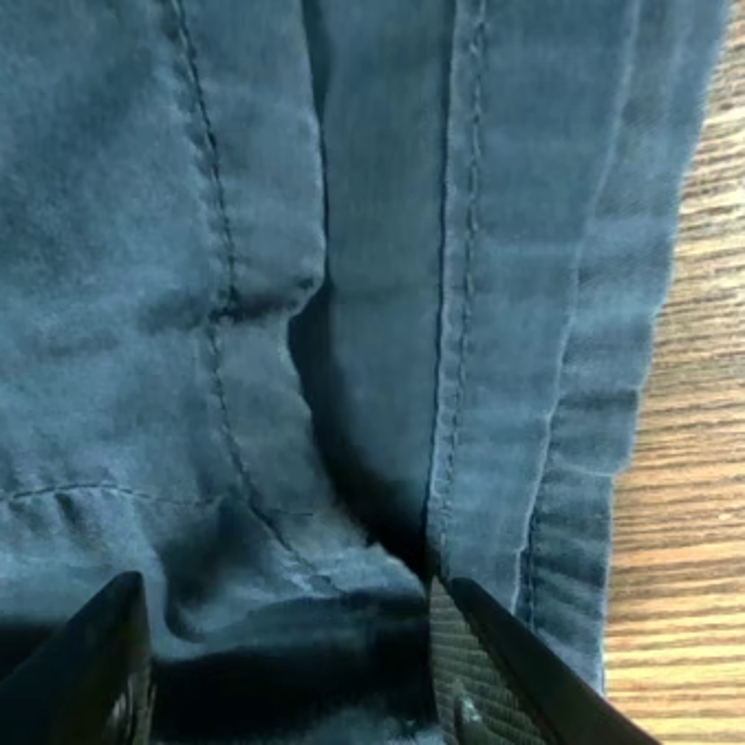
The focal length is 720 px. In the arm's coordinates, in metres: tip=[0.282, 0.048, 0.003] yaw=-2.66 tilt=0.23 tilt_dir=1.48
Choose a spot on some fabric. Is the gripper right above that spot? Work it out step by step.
Fabric: pixel (139, 250)
Spot straight below the gripper: (308, 581)
Gap right in the picture: about -0.020 m
Gap up in the picture: about 0.046 m
Picture right, in the arm's axes = (cos(yaw), sin(yaw)) = (cos(-2.66), sin(-2.66)) = (-0.886, -0.463)
Picture up, in the arm's axes = (-sin(yaw), cos(yaw)) = (0.463, -0.886)
Move = gap right * picture right + gap up * picture up = -0.020 * (-0.886, -0.463) + 0.046 * (0.463, -0.886) = (0.039, -0.031) m
Target = tip + move = (0.282, 0.048) + (0.039, -0.031) = (0.321, 0.017) m
Length of the move = sqrt(0.039^2 + (-0.031)^2) = 0.050 m
Lined up (within 0.02 m)? 0.050 >= 0.02, so no
